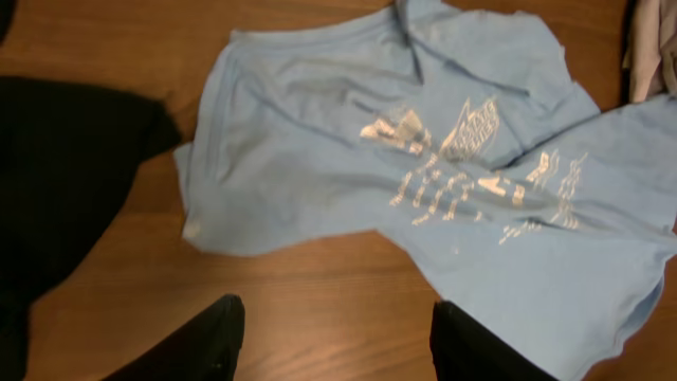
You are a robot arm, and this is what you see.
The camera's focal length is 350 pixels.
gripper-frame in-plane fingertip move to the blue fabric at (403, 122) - 7.1 centimeters to the right; 2.8 centimeters down
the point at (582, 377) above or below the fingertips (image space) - below
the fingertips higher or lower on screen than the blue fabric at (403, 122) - lower
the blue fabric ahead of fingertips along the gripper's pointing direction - 31.1 centimeters
